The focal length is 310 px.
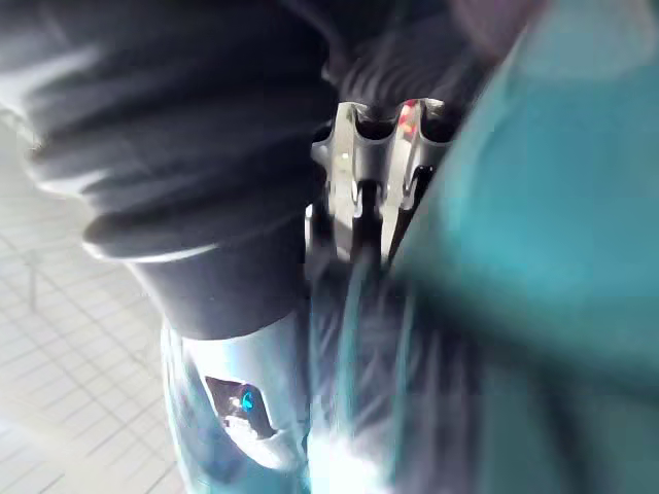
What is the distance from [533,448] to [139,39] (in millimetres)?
123

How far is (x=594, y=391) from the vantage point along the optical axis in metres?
0.07

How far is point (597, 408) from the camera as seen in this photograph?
72 mm

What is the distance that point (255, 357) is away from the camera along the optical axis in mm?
103

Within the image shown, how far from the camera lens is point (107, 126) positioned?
0.211 ft

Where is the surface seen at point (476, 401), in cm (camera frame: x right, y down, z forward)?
(4.2, 3.9, 8.5)

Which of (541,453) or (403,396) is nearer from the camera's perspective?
(541,453)

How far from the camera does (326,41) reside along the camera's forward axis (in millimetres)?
81

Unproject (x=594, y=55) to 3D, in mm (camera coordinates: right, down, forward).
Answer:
(76, -57, 86)

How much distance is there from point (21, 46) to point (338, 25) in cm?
7.4

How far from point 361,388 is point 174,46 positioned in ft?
0.32

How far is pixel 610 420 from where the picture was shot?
0.272ft

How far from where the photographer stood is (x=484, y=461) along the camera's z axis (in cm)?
9.4

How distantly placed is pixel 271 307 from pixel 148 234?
0.05 meters

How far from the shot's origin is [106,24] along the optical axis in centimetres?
7.0

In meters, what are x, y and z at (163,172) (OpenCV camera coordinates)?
(-0.030, -0.016, 0.058)

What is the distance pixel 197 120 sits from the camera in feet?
0.20

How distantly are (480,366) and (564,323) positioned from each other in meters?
0.03

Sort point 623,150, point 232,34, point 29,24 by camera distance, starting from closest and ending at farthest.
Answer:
point 232,34
point 29,24
point 623,150

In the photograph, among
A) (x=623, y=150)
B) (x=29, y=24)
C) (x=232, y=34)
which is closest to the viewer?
(x=232, y=34)

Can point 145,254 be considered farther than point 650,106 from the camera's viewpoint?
No

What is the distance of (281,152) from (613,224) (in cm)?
8.7
